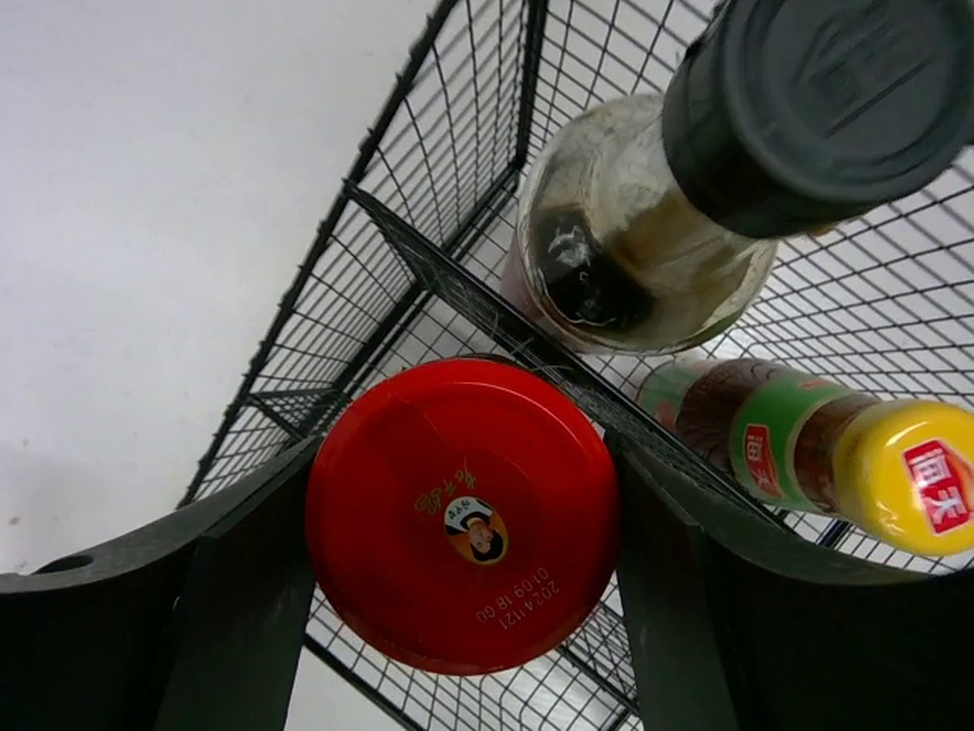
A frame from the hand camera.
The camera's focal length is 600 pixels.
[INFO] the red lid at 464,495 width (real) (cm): 6
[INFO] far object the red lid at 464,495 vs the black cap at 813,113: red lid
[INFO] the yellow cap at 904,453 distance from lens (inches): 5
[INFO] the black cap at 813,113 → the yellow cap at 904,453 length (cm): 9
